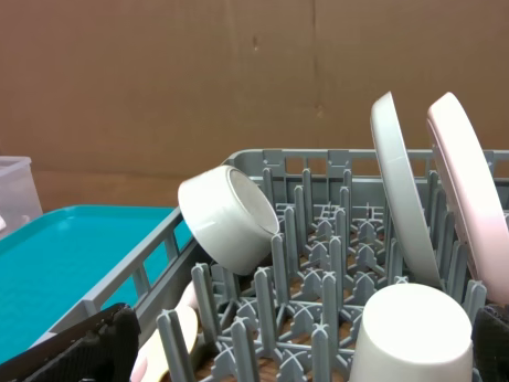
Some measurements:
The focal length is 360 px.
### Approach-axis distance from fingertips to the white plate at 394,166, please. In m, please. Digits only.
0.173

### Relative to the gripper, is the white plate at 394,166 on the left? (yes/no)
No

